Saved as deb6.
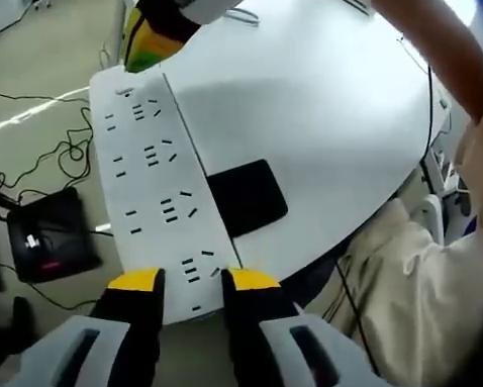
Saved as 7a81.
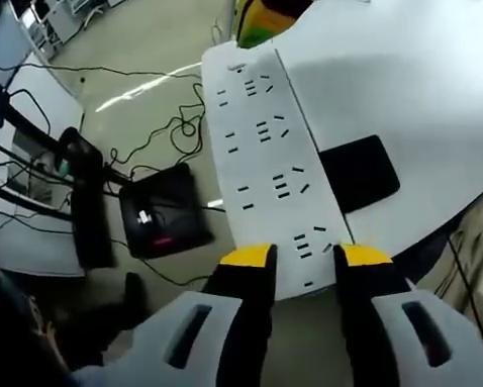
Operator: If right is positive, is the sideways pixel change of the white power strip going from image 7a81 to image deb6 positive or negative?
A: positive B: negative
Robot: B
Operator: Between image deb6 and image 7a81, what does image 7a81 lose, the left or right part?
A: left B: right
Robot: B
